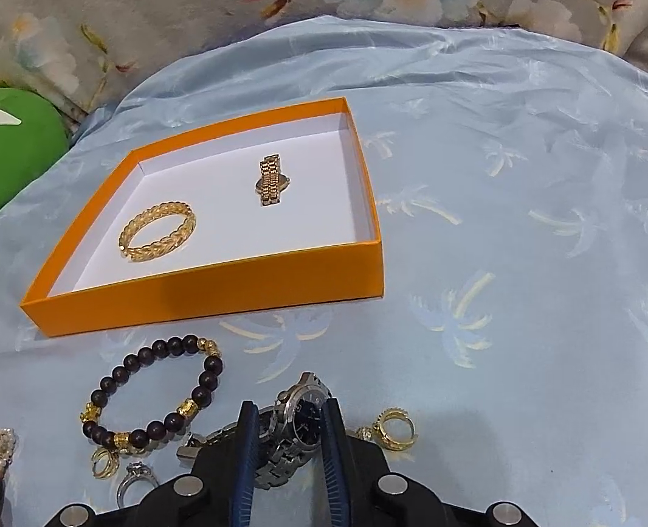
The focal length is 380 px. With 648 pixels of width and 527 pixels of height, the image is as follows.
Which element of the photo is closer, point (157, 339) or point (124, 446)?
point (124, 446)

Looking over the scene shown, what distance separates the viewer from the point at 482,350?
0.451ft

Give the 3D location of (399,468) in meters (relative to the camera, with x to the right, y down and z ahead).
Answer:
(0.026, 0.066, 0.109)

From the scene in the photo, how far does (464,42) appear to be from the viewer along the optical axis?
1.279 feet

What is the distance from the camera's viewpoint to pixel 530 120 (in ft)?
0.931

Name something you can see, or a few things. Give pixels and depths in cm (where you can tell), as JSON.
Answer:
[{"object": "gold ring", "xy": [105, 460]}, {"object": "silver ring", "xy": [134, 479]}, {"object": "gold watch", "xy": [272, 181], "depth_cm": 25.5}, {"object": "dark bead bracelet", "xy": [155, 394]}, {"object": "gold chain bracelet", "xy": [157, 232]}, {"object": "orange box", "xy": [204, 290], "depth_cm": 16.3}]

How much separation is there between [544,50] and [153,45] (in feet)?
1.857

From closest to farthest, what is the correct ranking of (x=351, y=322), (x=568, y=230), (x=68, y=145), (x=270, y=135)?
(x=351, y=322) → (x=568, y=230) → (x=270, y=135) → (x=68, y=145)

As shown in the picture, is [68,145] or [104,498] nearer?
[104,498]

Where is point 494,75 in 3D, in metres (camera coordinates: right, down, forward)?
(0.193, -0.217, 0.355)

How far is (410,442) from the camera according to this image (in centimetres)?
11.5

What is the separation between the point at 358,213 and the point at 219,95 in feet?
1.087

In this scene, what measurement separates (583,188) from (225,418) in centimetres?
25.2

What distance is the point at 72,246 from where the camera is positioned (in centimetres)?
22.5

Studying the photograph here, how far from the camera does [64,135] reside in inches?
20.57

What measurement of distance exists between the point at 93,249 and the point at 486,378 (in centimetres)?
27.2

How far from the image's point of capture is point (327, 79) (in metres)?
0.408

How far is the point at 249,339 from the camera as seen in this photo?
0.529 feet
